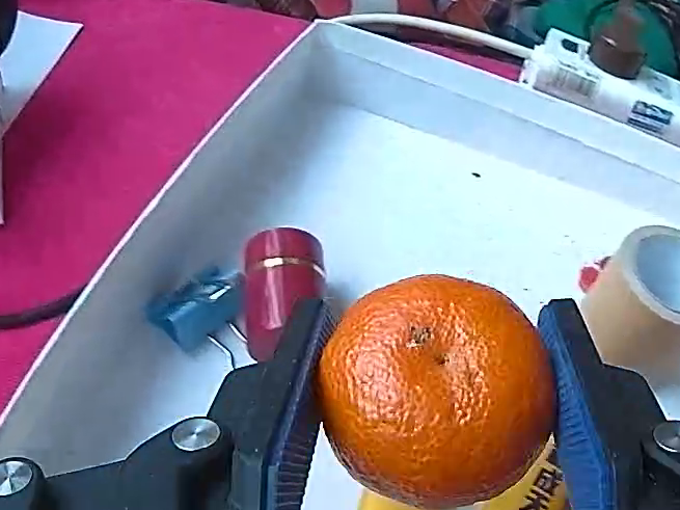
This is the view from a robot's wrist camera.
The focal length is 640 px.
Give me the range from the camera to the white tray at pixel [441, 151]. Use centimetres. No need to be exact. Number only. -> 31
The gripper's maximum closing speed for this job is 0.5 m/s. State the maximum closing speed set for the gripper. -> 0.5 m/s
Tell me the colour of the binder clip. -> The binder clip is blue.
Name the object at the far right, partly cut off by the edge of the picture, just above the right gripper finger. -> A roll of tape
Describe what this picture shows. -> A gripper with two dark fingers holds an orange citrus fruit over a white tray containing a few small items, with a bright pink surface beside it.
